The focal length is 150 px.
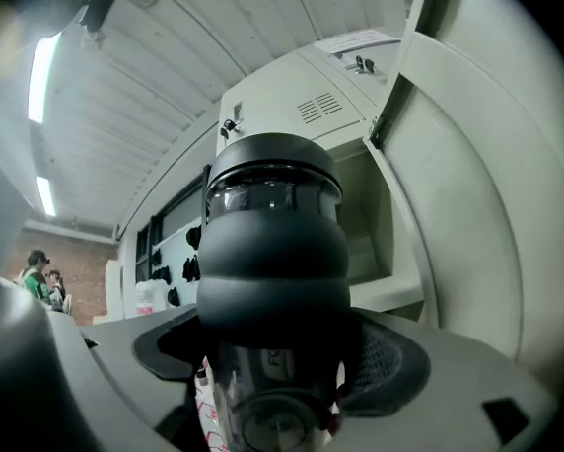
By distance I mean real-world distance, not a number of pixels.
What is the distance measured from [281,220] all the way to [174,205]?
2.786 metres

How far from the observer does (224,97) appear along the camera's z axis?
43.2 cm

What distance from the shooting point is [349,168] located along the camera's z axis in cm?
28.2

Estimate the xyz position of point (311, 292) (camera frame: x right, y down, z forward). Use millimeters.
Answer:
(15, 34, 73)

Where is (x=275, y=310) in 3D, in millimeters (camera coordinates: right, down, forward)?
(-3, 41, 66)

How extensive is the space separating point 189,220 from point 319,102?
2.082 m

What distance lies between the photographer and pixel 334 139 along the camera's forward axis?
0.665 feet

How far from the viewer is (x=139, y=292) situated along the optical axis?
0.905m

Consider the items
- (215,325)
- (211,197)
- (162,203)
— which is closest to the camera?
(215,325)

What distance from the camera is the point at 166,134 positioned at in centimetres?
143.5

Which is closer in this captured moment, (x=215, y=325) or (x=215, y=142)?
(x=215, y=325)

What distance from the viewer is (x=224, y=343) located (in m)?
0.071

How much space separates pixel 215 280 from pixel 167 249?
2.574 meters

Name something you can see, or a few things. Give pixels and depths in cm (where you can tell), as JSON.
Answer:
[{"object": "bottle", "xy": [271, 246], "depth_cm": 7.1}, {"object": "door", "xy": [468, 177]}]

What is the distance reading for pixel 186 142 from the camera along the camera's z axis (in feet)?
4.848

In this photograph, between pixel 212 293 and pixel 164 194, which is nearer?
pixel 212 293

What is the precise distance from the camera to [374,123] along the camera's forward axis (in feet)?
0.497

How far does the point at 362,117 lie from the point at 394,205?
0.148 m
